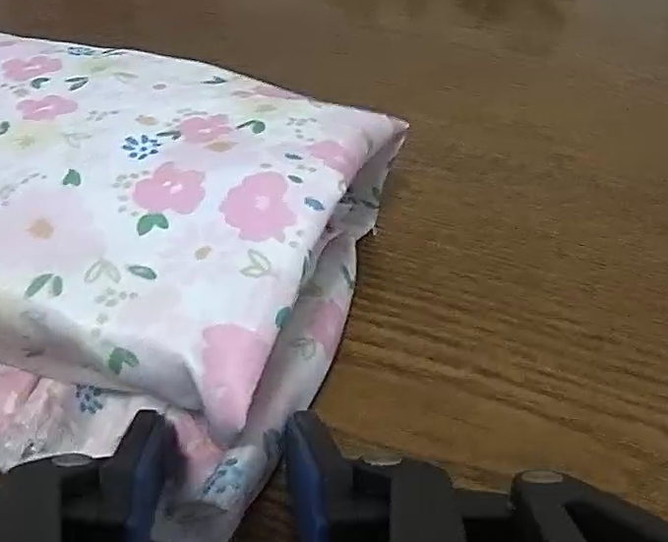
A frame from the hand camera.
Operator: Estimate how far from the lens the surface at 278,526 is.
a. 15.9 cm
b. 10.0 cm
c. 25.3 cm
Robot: a
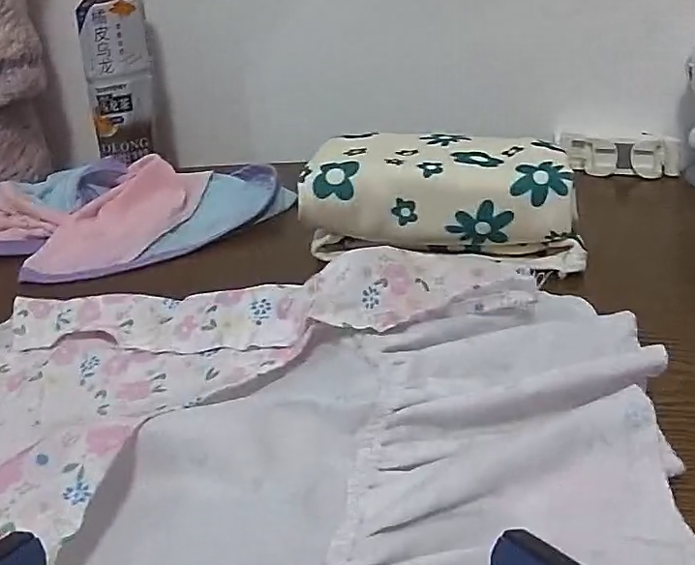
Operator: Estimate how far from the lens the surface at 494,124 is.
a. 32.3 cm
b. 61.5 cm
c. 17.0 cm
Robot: b
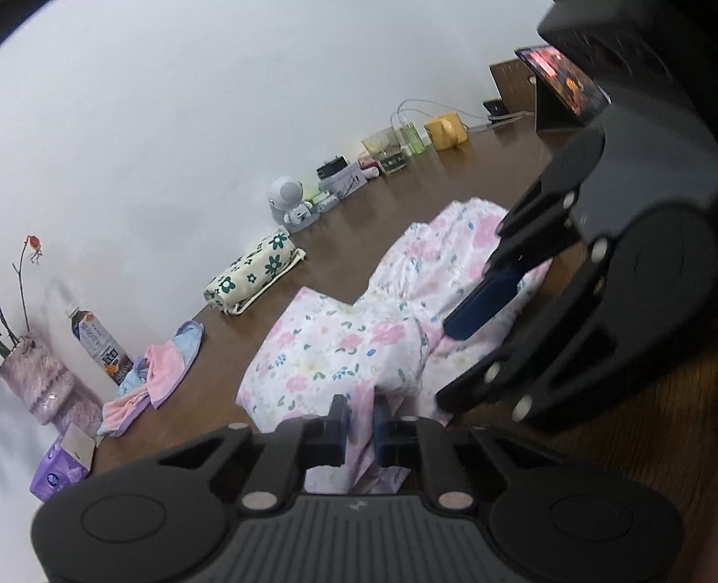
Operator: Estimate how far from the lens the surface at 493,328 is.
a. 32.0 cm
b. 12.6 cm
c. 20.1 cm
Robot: c
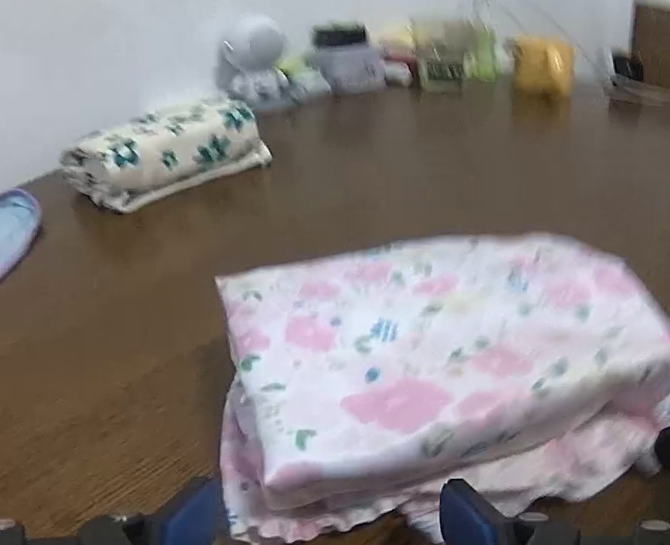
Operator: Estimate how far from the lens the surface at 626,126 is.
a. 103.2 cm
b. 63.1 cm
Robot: b
